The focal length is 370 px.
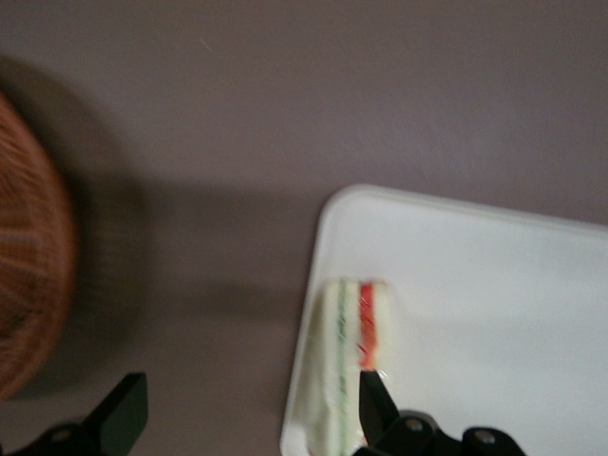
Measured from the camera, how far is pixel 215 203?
0.998ft

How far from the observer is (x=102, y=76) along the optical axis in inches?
11.36

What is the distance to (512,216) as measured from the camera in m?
0.296

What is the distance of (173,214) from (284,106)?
127 mm

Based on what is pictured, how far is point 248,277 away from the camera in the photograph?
1.031 feet

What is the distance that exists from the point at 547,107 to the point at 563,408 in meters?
0.256

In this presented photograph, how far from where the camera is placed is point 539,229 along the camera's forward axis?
297mm

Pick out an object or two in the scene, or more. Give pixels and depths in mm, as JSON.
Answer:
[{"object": "small wrapped triangular sandwich", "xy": [346, 366], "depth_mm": 284}]

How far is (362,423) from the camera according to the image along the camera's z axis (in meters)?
0.139

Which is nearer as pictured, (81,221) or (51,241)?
(51,241)

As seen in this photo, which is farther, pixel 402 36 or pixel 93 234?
pixel 93 234

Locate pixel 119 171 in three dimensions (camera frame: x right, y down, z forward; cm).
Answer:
(-15.4, -5.0, 30.0)

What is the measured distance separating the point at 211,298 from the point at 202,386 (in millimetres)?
84

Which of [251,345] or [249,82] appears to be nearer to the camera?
[249,82]

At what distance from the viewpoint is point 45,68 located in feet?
0.947

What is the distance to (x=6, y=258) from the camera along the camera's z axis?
0.299m

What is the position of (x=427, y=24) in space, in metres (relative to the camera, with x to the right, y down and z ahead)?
(0.091, -0.158, 0.277)

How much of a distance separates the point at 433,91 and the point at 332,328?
0.661ft
